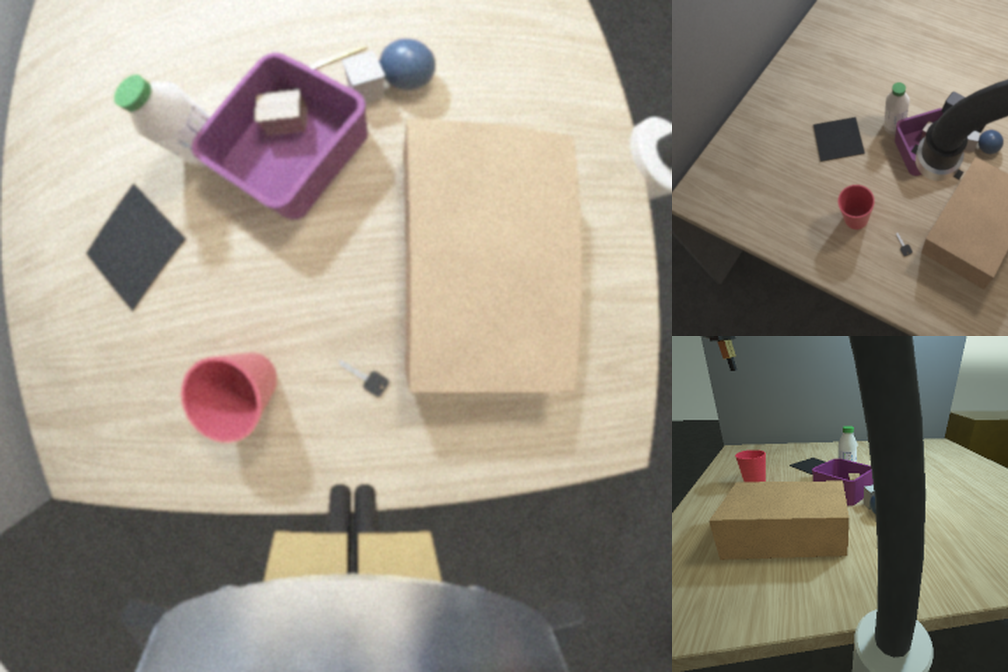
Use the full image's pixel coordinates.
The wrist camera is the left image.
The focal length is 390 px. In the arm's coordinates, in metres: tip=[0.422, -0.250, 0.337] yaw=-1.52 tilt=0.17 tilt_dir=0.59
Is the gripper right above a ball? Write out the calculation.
Ball: at (407, 64)
Going straight down, the gripper lands at: (377, 346)
Gap right in the picture ~ 0.028 m
Gap up in the picture ~ 0.270 m
Picture right, in the arm's axes = (cos(yaw), sin(yaw)) = (cos(-1.52), sin(-1.52)) = (0.051, -0.999)
Picture up, in the arm's axes = (-sin(yaw), cos(yaw)) = (0.999, 0.051)
Move = gap right * picture right + gap up * picture up = 0.028 * (0.051, -0.999) + 0.270 * (0.999, 0.051) = (0.271, -0.014) m
Target = tip + move = (0.422, -0.250) + (0.271, -0.014) = (0.693, -0.264) m
Distance to move = sqrt(0.271**2 + (-0.014)**2) = 0.271 m
Lined up (within 0.02 m)? 0.271 >= 0.02, so no
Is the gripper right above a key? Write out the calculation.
Key: at (369, 381)
Going straight down, the gripper lands at: (377, 346)
Gap right in the picture ~ -0.007 m
Gap up in the picture ~ -0.035 m
Picture right, in the arm's axes = (cos(yaw), sin(yaw)) = (cos(-1.52), sin(-1.52)) = (0.051, -0.999)
Picture up, in the arm's axes = (-sin(yaw), cos(yaw)) = (0.999, 0.051)
Move = gap right * picture right + gap up * picture up = -0.007 * (0.051, -0.999) + (-0.035) * (0.999, 0.051) = (-0.035, 0.005) m
Target = tip + move = (0.422, -0.250) + (-0.035, 0.005) = (0.387, -0.245) m
Distance to move = sqrt((-0.035)**2 + 0.005**2) = 0.035 m
Lined up (within 0.02 m)? 0.035 >= 0.02, so no
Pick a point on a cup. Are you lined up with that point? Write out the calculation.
Cup: at (227, 395)
Going straight down, the gripper lands at: (377, 346)
Gap right in the picture ~ -0.151 m
Gap up in the picture ~ -0.049 m
Picture right, in the arm's axes = (cos(yaw), sin(yaw)) = (cos(-1.52), sin(-1.52)) = (0.051, -0.999)
Picture up, in the arm's axes = (-sin(yaw), cos(yaw)) = (0.999, 0.051)
Move = gap right * picture right + gap up * picture up = -0.151 * (0.051, -0.999) + (-0.049) * (0.999, 0.051) = (-0.057, 0.148) m
Target = tip + move = (0.422, -0.250) + (-0.057, 0.148) = (0.365, -0.102) m
Distance to move = sqrt((-0.057)**2 + 0.148**2) = 0.159 m
Lined up (within 0.02 m)? 0.159 >= 0.02, so no
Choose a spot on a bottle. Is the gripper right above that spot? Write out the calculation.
Bottle: at (163, 114)
Going straight down, the gripper lands at: (377, 346)
Gap right in the picture ~ -0.171 m
Gap up in the picture ~ 0.206 m
Picture right, in the arm's axes = (cos(yaw), sin(yaw)) = (cos(-1.52), sin(-1.52)) = (0.051, -0.999)
Picture up, in the arm's axes = (-sin(yaw), cos(yaw)) = (0.999, 0.051)
Move = gap right * picture right + gap up * picture up = -0.171 * (0.051, -0.999) + 0.206 * (0.999, 0.051) = (0.197, 0.181) m
Target = tip + move = (0.422, -0.250) + (0.197, 0.181) = (0.619, -0.069) m
Distance to move = sqrt(0.197**2 + 0.181**2) = 0.268 m
Lined up (within 0.02 m)? 0.268 >= 0.02, so no
